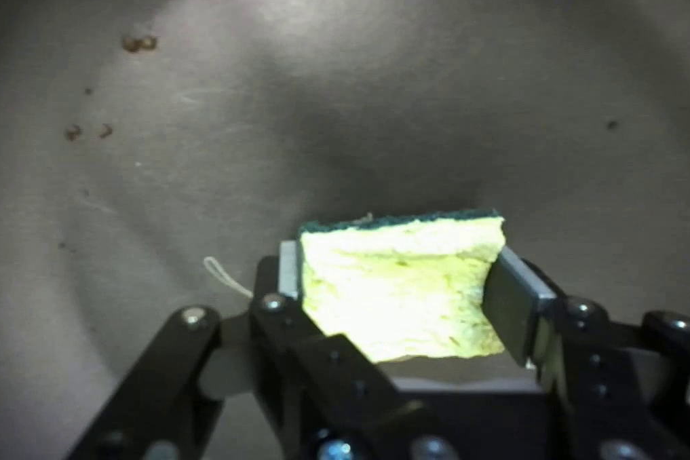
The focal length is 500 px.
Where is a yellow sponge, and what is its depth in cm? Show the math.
Position in the image: (405, 284)
Endpoints: (400, 216), (406, 359)
Size in pixels = sqrt((406 - 400)**2 + (359 - 216)**2) = 143 px
Physical size ~ 4.6 cm
Distance from the camera = focal length * physical size / size in pixels = 500 * 4.6 / 143 = 16.1 cm
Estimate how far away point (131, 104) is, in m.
0.160
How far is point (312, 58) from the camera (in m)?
0.150
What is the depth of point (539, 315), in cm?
12.9
